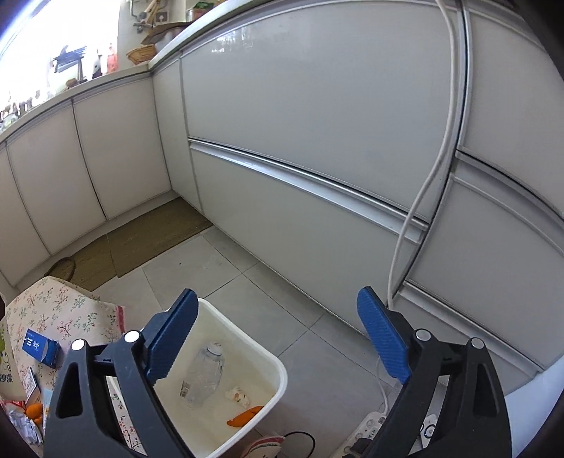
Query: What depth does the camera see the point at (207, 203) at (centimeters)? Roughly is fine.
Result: around 77 centimeters
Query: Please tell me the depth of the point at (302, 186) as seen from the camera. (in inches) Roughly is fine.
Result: around 15 inches
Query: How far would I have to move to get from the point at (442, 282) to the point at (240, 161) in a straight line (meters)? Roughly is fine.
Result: around 0.48 meters
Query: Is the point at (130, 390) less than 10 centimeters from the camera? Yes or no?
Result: yes
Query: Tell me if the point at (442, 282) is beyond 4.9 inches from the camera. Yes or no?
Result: yes
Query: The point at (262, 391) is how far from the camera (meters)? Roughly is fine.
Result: around 0.40 meters
